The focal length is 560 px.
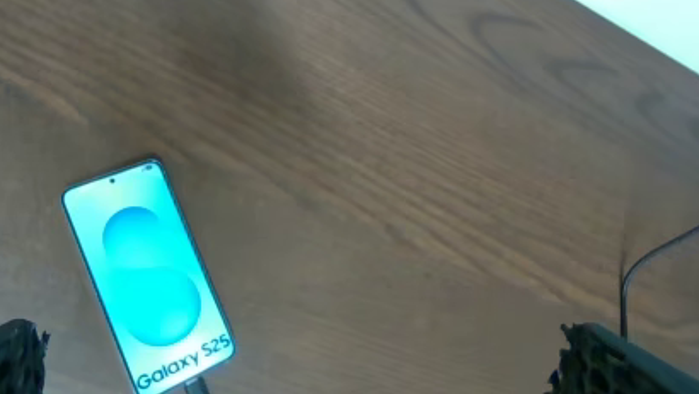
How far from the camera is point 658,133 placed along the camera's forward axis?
26.22 inches

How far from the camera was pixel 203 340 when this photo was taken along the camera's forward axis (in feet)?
1.199

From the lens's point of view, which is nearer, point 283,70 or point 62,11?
point 62,11

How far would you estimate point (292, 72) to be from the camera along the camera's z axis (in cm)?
45.0

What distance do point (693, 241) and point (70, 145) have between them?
0.644m

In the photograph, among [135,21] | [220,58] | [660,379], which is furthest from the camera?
[220,58]

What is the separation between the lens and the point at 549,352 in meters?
0.516

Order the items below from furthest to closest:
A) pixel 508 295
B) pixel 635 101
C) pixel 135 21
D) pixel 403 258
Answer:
pixel 635 101, pixel 508 295, pixel 403 258, pixel 135 21

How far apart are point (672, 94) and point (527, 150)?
268 millimetres

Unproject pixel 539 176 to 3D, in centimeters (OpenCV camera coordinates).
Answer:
(18.4, -2.1, 55.9)

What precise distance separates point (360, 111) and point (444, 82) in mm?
102

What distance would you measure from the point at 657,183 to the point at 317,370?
1.491 ft

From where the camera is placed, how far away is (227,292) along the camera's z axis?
389 millimetres

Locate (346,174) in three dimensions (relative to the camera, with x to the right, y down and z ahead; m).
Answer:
(-0.003, -0.019, 0.455)

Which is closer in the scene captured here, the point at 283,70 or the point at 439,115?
the point at 283,70

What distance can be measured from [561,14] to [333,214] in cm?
38.4

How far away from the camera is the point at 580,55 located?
2.069ft

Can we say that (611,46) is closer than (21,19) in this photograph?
No

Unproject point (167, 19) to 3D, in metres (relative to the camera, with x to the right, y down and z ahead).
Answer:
(-0.140, -0.136, 0.407)

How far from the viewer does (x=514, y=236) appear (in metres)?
0.526

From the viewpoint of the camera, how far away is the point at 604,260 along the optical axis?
22.72 inches

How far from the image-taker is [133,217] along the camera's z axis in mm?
359

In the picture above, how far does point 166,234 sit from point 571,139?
0.429 m
